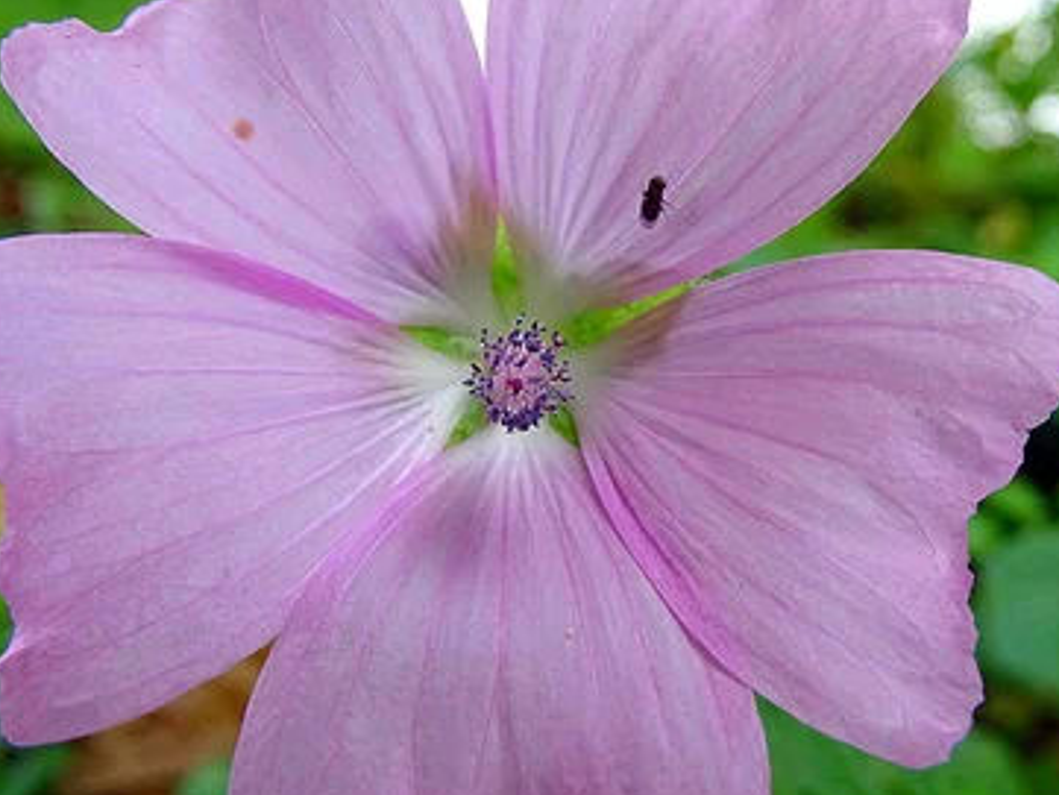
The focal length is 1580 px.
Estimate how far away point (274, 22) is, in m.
0.08
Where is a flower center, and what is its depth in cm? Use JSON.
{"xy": [520, 376], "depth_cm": 8.7}
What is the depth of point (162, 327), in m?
0.07
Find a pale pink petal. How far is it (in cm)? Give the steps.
Position in the image: (162, 453)
Edges: (45, 740), (233, 259)
Size in pixels = sqrt((233 - 45)^2 + (740 - 259)^2) = 516 px
Real size ≈ 2.4 cm
Distance from the camera = focal length * real size / size in pixels = 1580 * 2.4 / 516 = 7.3 cm
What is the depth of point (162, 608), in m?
0.07
